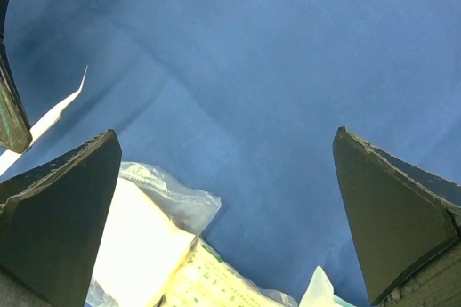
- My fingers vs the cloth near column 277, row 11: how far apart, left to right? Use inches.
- Right by 1.8 in.
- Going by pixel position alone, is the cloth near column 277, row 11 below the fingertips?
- No.
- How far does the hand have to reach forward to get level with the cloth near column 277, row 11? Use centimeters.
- About 20.6 cm.
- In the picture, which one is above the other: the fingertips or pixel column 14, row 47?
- Pixel column 14, row 47.
